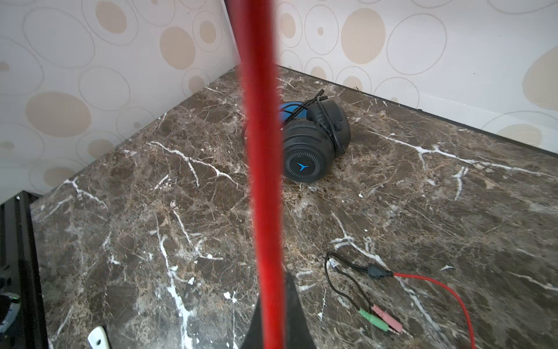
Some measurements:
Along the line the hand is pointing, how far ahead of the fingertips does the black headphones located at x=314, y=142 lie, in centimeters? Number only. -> 21.9
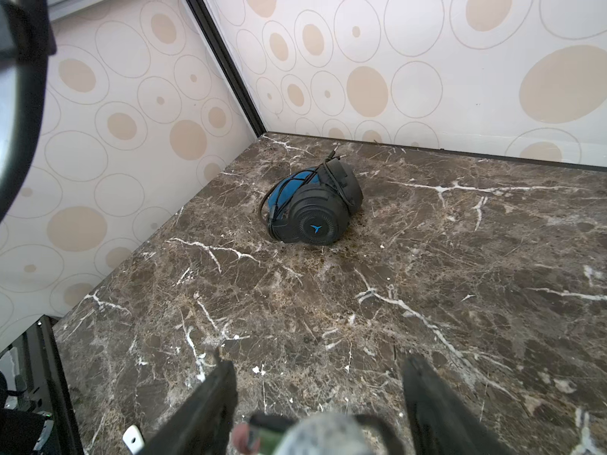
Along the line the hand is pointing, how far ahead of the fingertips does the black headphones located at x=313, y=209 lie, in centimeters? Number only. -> 29.9
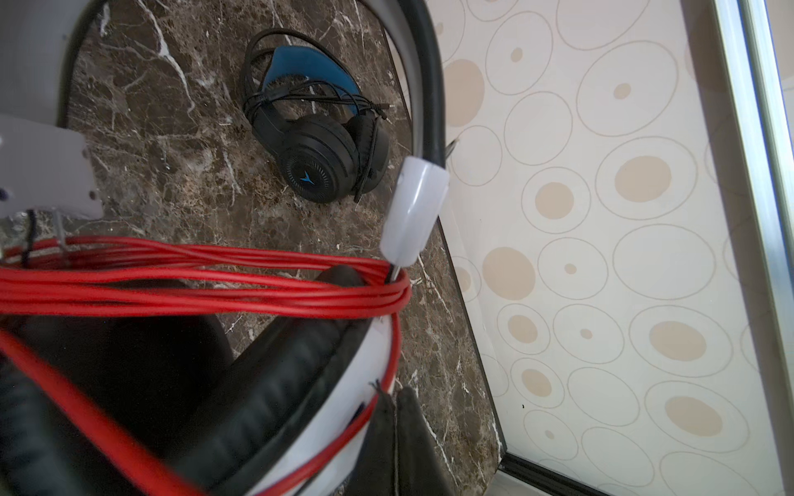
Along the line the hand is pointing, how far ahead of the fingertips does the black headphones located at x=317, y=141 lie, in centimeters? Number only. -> 26.1
